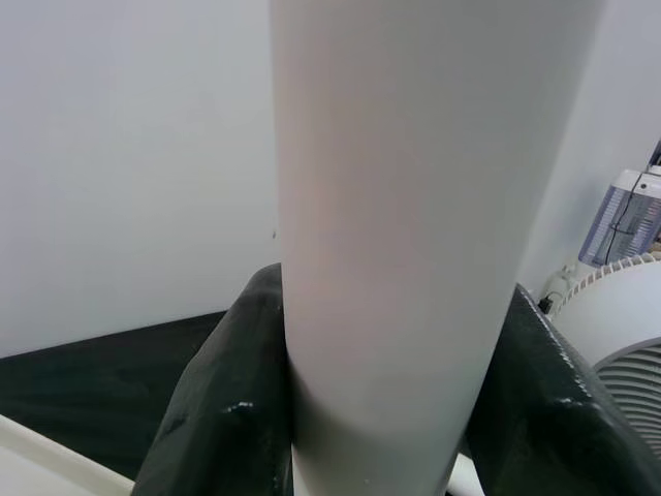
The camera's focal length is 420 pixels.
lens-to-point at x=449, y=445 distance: 0.066 m.
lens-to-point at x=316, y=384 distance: 0.062 m.
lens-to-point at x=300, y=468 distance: 0.070 m.
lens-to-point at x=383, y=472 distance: 0.065 m.
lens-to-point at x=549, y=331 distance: 0.061 m.
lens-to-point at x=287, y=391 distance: 0.063 m.
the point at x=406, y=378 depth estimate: 0.058 m.
